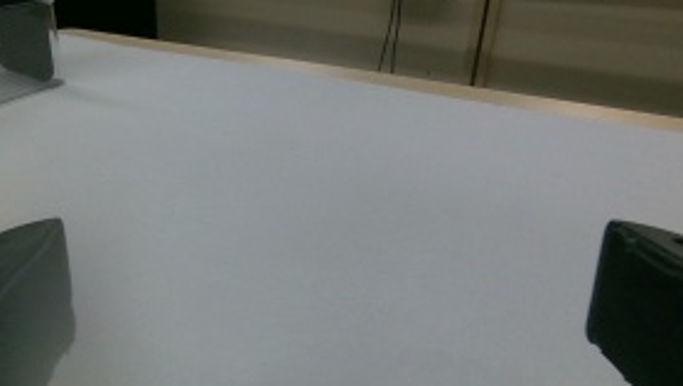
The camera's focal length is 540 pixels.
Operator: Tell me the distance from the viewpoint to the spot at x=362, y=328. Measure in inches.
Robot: 8.5 inches.
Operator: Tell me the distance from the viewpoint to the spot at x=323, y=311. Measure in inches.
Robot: 8.8 inches.
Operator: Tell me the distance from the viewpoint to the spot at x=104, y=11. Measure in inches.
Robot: 50.1 inches.
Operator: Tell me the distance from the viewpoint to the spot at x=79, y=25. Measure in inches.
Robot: 47.8 inches.
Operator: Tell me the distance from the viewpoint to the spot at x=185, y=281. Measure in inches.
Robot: 9.1 inches.
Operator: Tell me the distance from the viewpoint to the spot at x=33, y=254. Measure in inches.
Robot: 3.0 inches.
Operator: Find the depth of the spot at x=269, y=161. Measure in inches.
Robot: 13.4 inches.
